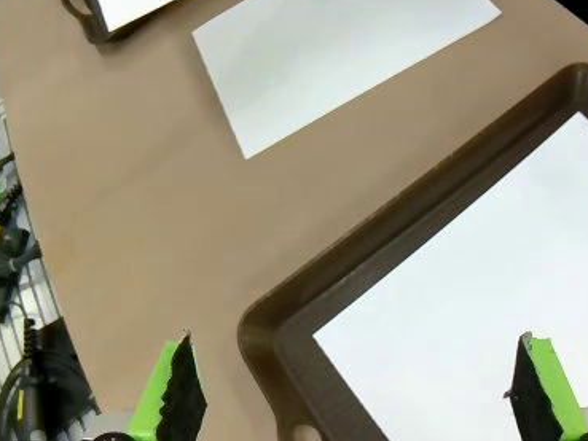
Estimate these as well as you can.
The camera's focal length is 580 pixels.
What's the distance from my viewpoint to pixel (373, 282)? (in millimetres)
464 mm

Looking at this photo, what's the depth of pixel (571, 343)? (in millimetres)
387 mm

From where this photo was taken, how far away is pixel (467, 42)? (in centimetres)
52.6 cm

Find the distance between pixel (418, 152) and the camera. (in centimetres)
50.1 cm

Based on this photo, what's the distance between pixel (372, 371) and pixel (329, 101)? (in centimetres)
26.6 cm

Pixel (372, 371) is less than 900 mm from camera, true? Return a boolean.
true

